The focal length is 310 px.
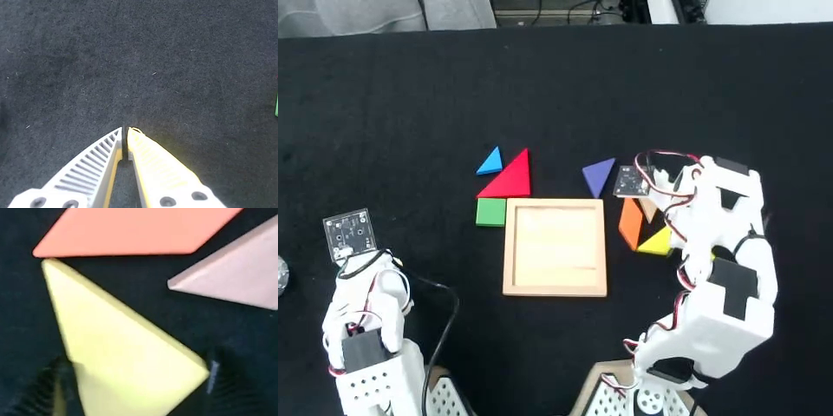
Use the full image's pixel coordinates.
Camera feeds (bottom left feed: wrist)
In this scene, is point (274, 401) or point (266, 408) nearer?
point (266, 408)

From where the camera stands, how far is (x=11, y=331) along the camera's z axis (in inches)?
4.37

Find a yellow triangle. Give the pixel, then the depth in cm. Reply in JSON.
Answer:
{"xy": [117, 364], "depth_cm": 10.9}

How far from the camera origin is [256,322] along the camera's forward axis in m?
0.110

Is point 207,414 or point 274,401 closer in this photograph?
point 207,414

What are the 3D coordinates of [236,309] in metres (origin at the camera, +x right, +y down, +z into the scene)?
(0.033, -0.001, 0.108)

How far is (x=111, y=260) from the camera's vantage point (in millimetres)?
100

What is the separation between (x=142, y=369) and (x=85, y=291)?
3.3 centimetres

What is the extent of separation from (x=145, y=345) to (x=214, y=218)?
45mm

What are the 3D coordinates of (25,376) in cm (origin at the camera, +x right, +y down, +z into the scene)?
(-4.5, 2.6, 12.0)

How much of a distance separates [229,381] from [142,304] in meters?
0.037

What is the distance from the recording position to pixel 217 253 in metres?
0.098

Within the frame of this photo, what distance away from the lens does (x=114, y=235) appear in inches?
3.49

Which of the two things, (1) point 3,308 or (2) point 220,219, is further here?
(1) point 3,308

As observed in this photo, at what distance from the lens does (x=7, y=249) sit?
0.098 m

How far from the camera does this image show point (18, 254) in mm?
99

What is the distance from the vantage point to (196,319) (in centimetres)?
11.0

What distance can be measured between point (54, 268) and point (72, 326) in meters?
0.020
